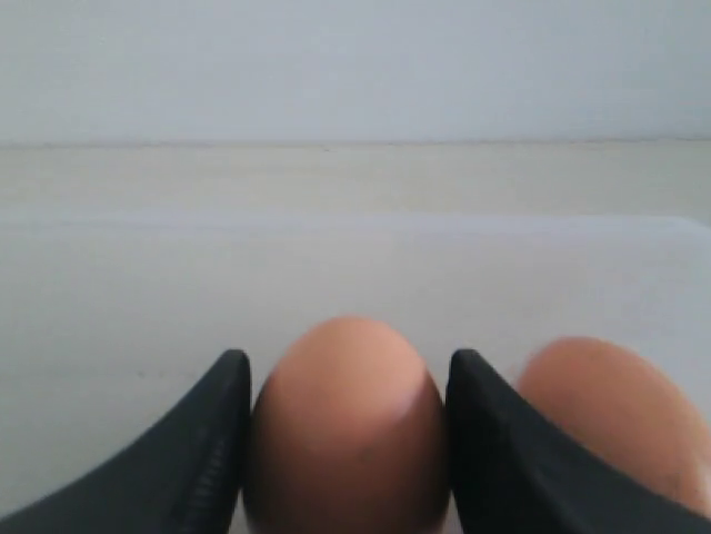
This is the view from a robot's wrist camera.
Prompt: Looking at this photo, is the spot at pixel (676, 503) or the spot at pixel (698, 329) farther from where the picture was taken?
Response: The spot at pixel (698, 329).

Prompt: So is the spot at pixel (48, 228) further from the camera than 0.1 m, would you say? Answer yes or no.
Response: Yes.

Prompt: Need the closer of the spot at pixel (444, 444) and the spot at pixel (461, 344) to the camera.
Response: The spot at pixel (444, 444).

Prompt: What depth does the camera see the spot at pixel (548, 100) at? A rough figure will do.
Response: 0.29 m.

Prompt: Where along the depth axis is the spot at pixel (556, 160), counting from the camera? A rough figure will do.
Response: 0.27 m.

